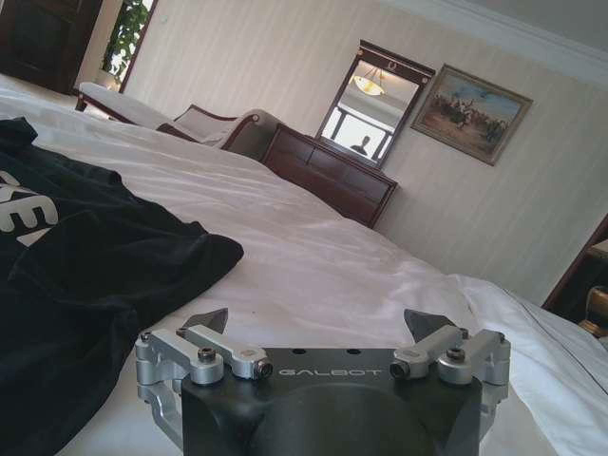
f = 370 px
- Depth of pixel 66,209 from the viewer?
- Approx. 426 mm
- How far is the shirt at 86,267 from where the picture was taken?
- Approx. 361 mm
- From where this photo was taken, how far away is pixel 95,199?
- Approx. 489 mm
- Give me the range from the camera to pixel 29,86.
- Approx. 3957 mm
